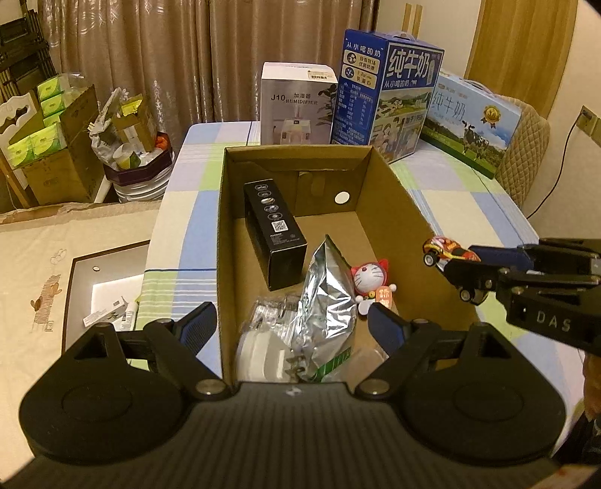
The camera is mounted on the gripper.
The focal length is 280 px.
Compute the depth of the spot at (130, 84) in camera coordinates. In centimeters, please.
approximately 120.7 cm
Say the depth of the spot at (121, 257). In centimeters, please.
approximately 59.6 cm
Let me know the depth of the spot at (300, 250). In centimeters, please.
approximately 31.5 cm
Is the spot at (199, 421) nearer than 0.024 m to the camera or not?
no
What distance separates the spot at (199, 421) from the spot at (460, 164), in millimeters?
approximately 787 mm
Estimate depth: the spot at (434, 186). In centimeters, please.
approximately 55.4 cm
